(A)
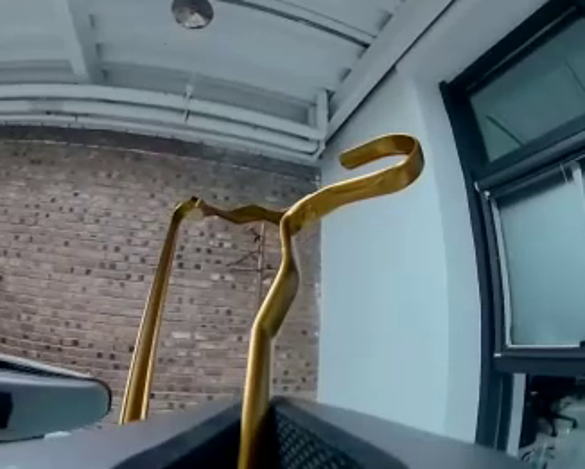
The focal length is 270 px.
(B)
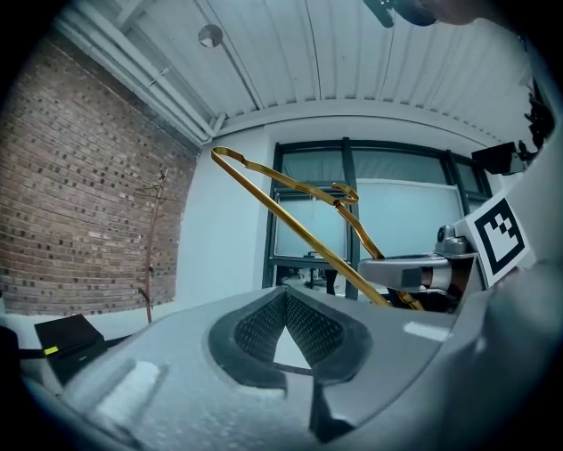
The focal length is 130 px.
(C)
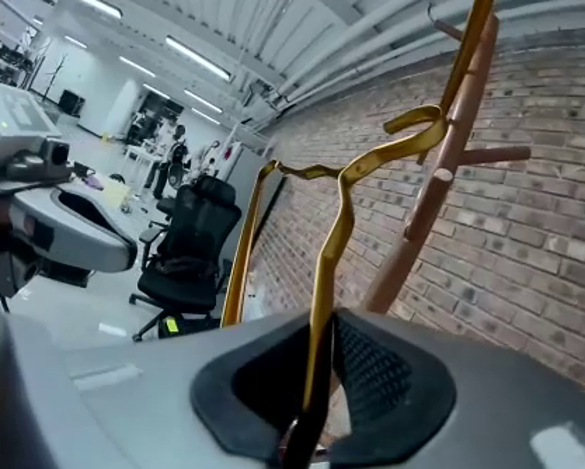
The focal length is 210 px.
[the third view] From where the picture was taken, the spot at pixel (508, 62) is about 0.44 metres away.
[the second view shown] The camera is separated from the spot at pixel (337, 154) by 1.54 metres.
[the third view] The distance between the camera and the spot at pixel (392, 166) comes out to 0.93 metres.
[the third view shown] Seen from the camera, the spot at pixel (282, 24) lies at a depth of 1.59 metres.
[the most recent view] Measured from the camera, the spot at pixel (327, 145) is 1.60 metres away.
